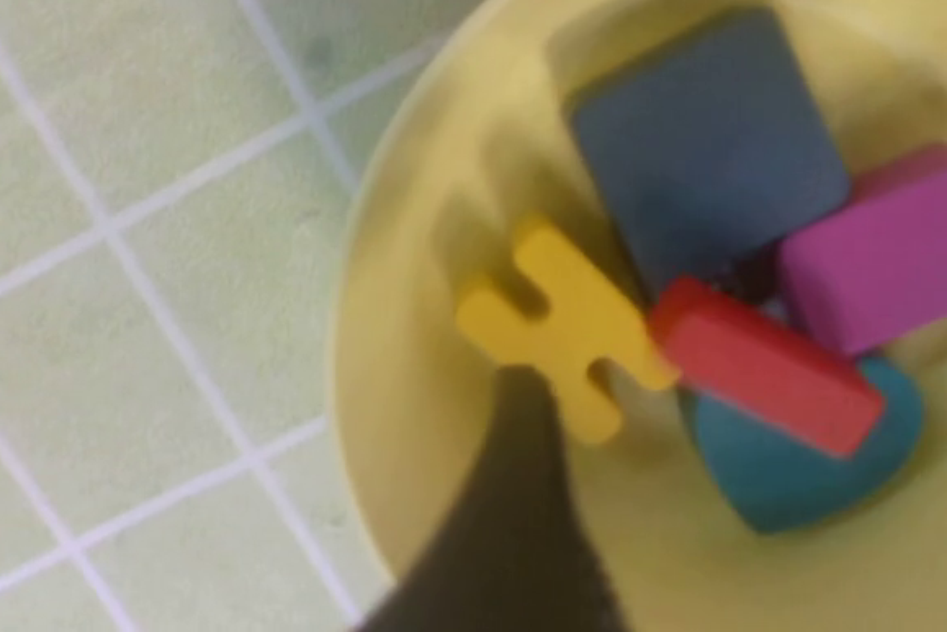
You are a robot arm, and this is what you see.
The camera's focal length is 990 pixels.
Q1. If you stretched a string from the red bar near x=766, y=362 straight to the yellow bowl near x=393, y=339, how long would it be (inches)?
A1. around 2.1 inches

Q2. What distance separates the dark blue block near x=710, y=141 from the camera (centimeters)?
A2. around 14.7 centimeters

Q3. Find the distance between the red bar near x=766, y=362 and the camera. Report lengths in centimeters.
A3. around 14.3 centimeters

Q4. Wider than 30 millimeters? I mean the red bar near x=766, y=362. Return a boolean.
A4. false

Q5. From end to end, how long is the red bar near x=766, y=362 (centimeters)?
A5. around 3.5 centimeters

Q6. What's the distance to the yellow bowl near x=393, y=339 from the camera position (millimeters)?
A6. around 147 millimeters

